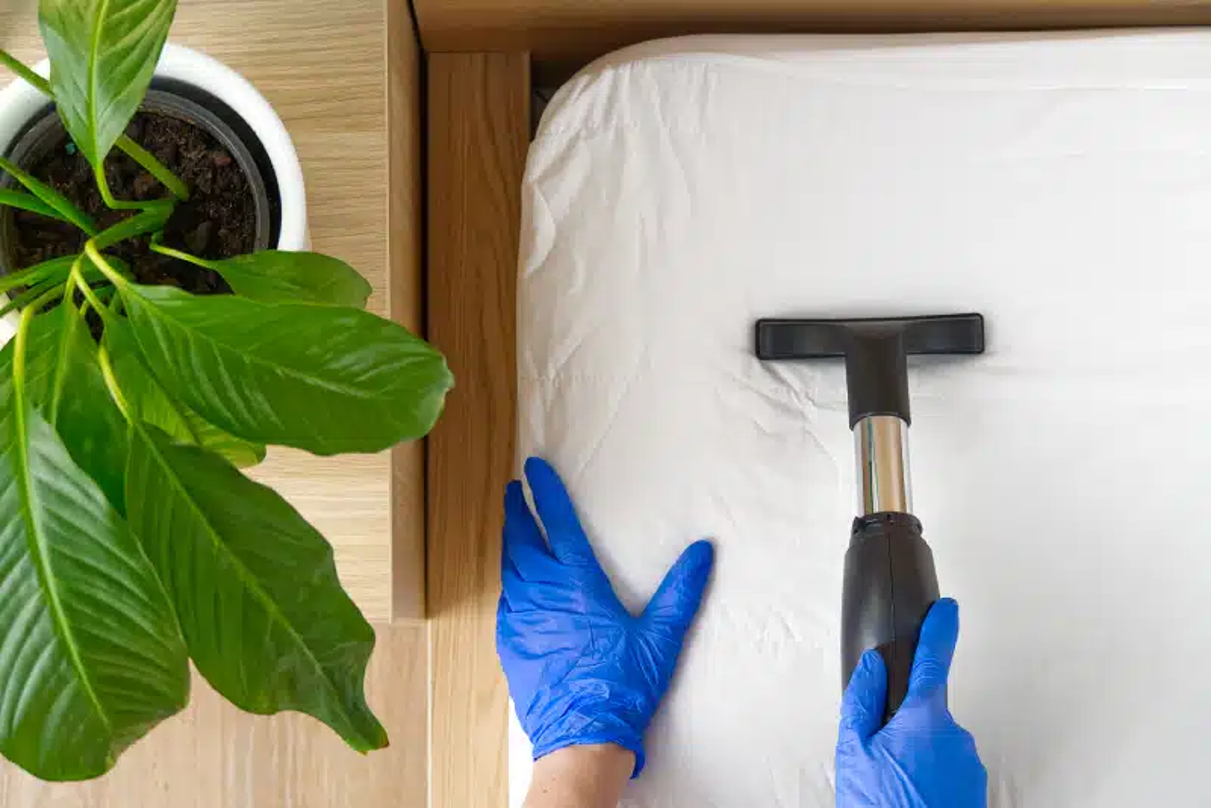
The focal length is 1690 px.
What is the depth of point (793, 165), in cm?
108.9
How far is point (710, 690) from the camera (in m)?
1.054
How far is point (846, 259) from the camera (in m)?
1.084
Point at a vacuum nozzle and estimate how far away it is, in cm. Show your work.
Location: (872, 351)
Endpoints: (757, 351), (981, 351)
Size in the image = 981 - 757 = 224 px
True size ≈ 14.0 cm
Depth = focal length * true size / size in the image = 1690 * 14.0 / 224 = 105.6 cm
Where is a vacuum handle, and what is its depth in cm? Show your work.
Location: (886, 596)
Endpoints: (884, 722), (890, 513)
Size in the image = sqrt((890 - 884)^2 + (722 - 513)^2) = 209 px
True size ≈ 12.3 cm
Depth = focal length * true size / size in the image = 1690 * 12.3 / 209 = 99.5 cm
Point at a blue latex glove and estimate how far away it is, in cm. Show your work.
Location: (585, 628)
Endpoints: (530, 459), (636, 773)
Size in the image = sqrt((636 - 530)^2 + (773 - 459)^2) = 331 px
True size ≈ 21.3 cm
Depth = focal length * true size / size in the image = 1690 * 21.3 / 331 = 108.8 cm
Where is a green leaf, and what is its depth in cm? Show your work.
Location: (289, 368)
Endpoints: (132, 329), (441, 404)
Size in the image = sqrt((441 - 132)^2 + (404 - 329)^2) = 318 px
True size ≈ 14.0 cm
Depth = focal length * true size / size in the image = 1690 * 14.0 / 318 = 74.4 cm
